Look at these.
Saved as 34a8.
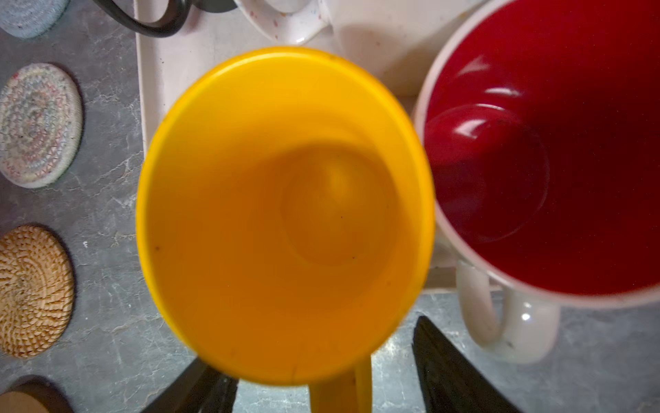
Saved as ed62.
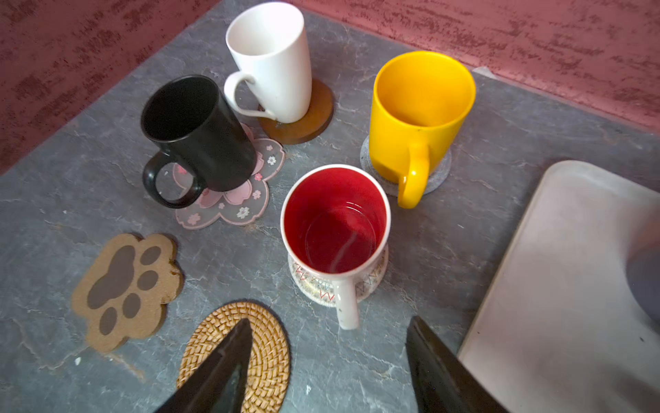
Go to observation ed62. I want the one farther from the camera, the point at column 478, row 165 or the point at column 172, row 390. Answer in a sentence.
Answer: The point at column 478, row 165 is the farther one.
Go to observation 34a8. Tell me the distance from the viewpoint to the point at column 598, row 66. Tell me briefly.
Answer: Close to 82mm.
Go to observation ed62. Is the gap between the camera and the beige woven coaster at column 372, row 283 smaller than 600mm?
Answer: Yep.
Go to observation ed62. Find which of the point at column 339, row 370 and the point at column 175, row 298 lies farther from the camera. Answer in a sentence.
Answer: That would be the point at column 175, row 298.
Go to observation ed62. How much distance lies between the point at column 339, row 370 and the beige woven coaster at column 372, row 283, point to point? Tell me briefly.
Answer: Around 78mm.
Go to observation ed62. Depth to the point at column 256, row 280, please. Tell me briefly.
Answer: 251mm.
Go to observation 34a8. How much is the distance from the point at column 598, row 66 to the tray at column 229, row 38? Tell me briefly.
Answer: Roughly 205mm.
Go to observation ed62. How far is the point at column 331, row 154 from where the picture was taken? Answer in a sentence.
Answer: That's 305mm.
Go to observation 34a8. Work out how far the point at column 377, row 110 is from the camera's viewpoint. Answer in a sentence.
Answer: The depth is 59mm.
